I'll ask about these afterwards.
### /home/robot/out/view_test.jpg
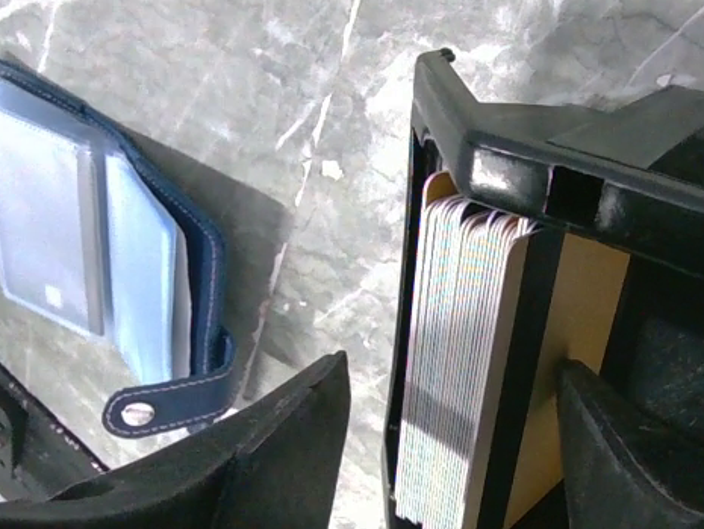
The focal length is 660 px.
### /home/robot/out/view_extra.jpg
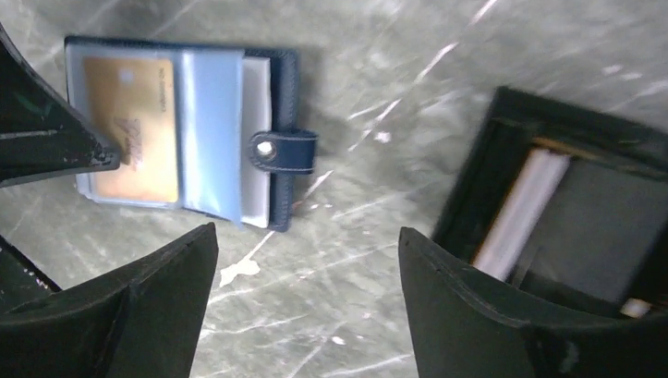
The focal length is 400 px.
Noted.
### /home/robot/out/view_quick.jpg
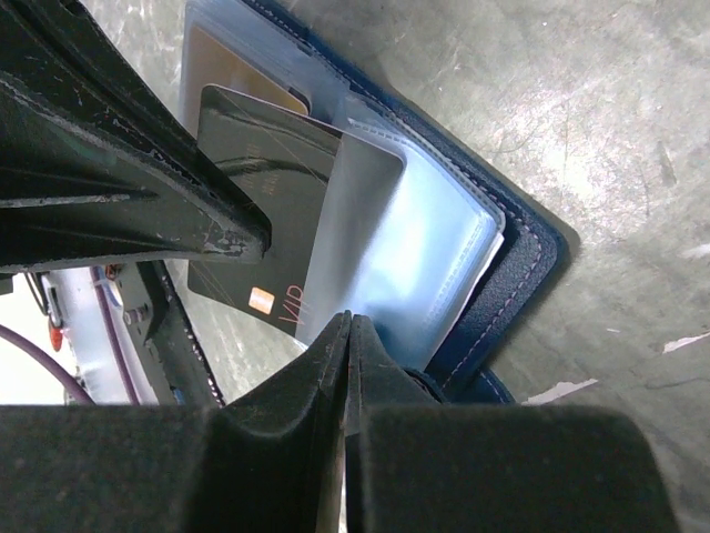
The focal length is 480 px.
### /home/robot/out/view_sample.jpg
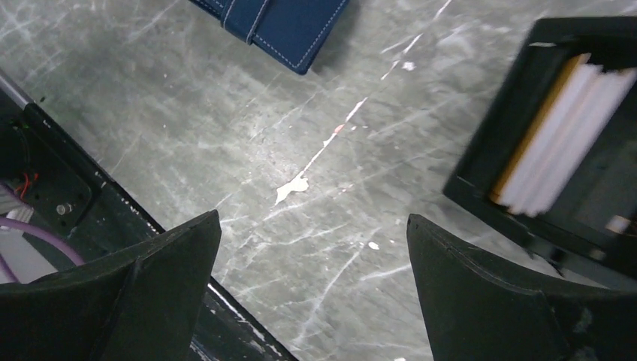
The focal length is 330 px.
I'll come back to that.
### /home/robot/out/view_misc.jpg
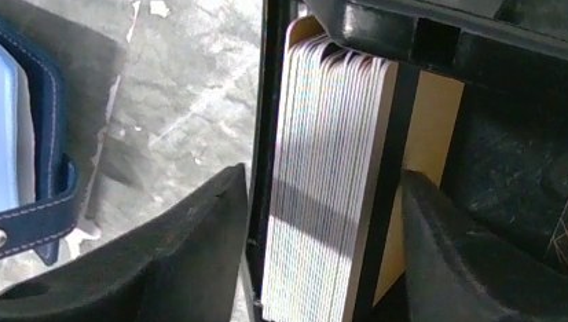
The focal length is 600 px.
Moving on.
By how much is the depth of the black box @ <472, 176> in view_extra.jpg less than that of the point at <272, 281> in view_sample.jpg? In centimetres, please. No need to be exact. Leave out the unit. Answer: 7
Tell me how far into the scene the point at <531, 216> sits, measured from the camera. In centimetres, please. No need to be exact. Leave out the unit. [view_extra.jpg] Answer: 23
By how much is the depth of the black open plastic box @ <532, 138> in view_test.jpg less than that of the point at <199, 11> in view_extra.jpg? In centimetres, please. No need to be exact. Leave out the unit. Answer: 15
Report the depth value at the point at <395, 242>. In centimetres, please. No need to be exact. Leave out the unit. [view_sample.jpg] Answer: 26
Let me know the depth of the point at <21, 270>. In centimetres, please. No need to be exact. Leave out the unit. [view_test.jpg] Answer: 32
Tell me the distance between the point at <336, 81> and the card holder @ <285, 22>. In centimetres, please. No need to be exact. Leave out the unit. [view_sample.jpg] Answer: 6
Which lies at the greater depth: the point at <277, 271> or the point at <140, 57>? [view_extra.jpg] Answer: point at <277, 271>
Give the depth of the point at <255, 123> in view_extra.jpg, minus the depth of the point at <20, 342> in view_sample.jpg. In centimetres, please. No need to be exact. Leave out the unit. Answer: 16
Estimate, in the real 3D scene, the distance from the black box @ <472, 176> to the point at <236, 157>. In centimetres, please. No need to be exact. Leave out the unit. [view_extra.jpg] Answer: 13
